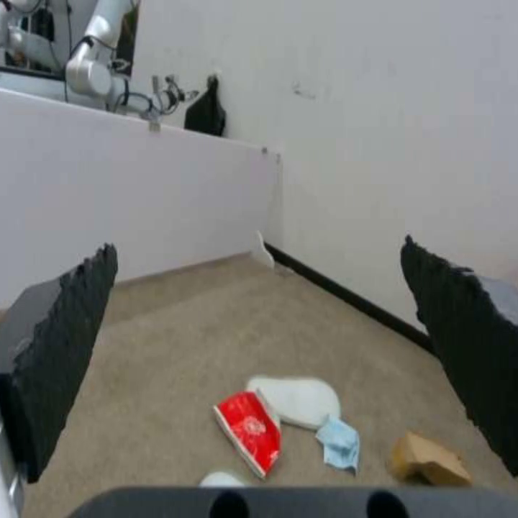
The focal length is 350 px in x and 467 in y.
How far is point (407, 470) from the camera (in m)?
0.792
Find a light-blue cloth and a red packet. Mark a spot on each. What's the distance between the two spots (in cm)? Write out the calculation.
Light-blue cloth: pixel (340, 443), depth ≈ 80.7 cm
Red packet: pixel (250, 430), depth ≈ 75.2 cm
Difference across the image ≈ 21.6 cm
Depth difference = 80.7 − 75.2 = 5.5 cm
Distance = √(difference across the image² + depth difference²) = √(21.6² + 5.5²) = 22.3 cm
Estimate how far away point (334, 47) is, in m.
1.615
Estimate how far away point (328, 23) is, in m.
1.625
